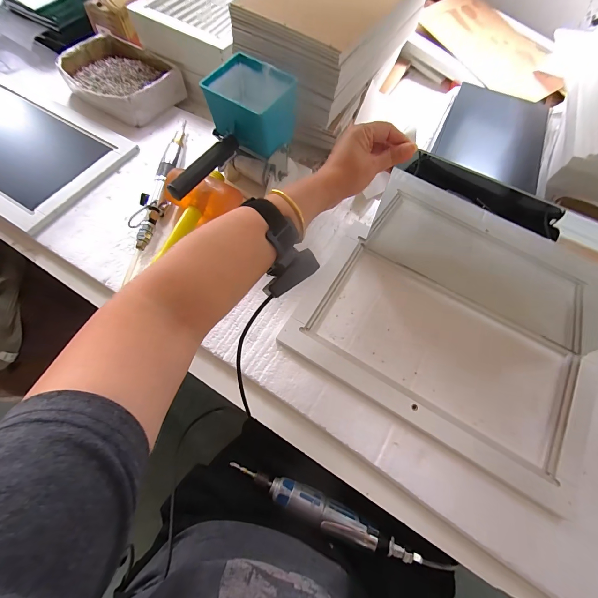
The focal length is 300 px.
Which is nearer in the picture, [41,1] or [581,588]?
[581,588]

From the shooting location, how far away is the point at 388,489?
1.273 ft

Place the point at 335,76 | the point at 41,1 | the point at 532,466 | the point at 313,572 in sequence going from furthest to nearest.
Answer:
the point at 41,1 → the point at 335,76 → the point at 532,466 → the point at 313,572

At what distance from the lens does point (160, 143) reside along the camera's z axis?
62.2 cm

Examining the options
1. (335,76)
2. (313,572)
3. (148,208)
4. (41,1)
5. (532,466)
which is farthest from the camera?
(41,1)

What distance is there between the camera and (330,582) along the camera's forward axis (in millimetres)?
331

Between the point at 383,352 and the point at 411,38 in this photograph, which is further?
the point at 411,38

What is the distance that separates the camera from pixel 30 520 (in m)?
0.122

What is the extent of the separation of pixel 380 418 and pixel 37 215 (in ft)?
2.151

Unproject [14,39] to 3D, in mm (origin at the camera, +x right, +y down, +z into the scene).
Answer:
(-692, -633, 724)

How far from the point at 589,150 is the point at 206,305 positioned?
1.941 ft

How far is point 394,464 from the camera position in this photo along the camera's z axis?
387 millimetres

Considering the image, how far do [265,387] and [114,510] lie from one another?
0.275 meters

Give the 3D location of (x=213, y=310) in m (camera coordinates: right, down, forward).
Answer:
(-0.079, 0.010, 0.274)

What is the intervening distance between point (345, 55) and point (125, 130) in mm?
470

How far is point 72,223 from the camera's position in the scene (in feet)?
1.720

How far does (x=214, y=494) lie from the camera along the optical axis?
460 mm

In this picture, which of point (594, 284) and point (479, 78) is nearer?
point (594, 284)

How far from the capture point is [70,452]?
14.6 cm

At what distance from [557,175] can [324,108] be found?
17.14 inches

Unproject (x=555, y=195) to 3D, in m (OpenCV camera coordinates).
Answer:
(0.468, -0.188, 0.542)

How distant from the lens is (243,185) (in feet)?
1.883

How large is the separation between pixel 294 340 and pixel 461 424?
10.21 inches
